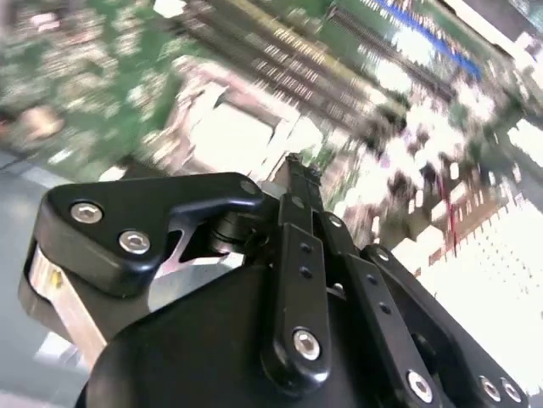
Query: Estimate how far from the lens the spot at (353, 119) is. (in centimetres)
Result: The spot at (353, 119) sits about 21.3 centimetres away.
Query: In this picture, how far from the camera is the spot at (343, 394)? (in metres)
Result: It's roughly 0.064 metres from the lens.
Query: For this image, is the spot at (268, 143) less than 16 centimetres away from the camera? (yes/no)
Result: no
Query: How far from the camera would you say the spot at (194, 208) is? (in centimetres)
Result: I'd estimate 9.3 centimetres.
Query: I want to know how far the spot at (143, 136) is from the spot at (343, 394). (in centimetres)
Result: Just about 20.8 centimetres.
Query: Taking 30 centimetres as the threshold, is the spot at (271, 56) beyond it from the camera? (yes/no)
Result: no
